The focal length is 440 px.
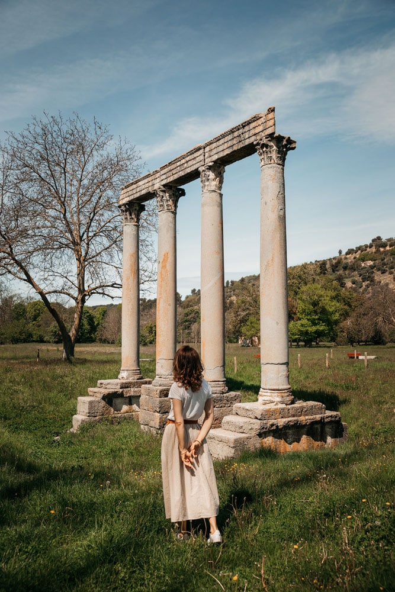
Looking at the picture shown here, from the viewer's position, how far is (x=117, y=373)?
17344 millimetres

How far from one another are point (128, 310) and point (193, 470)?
9.50 metres

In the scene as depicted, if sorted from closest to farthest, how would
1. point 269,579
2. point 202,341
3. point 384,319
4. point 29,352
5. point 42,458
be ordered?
point 269,579, point 42,458, point 202,341, point 29,352, point 384,319

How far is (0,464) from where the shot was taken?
761cm

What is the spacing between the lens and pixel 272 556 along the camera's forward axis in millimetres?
4082

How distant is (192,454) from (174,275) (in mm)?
8256

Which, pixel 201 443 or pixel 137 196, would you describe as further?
pixel 137 196

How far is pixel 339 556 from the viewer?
3.85 meters

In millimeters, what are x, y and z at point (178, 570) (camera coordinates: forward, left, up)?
(3900, 167, -2421)

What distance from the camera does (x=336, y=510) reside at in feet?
15.5

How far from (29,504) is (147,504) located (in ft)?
4.85

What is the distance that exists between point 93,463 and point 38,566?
13.9ft

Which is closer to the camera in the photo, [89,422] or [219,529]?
[219,529]

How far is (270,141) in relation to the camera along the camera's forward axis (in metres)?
9.45

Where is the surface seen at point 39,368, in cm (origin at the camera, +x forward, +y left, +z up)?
(1688, 602, -276)

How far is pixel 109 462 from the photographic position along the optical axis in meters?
8.07

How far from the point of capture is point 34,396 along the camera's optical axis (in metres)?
13.8

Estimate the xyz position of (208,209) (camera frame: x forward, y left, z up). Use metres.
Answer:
(10.95, -0.28, 2.13)

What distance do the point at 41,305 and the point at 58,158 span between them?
5028cm

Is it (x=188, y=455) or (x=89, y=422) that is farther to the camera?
(x=89, y=422)

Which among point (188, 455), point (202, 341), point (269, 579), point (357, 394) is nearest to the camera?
point (269, 579)

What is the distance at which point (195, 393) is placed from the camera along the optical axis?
15.0ft

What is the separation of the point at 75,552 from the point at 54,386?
11.4m
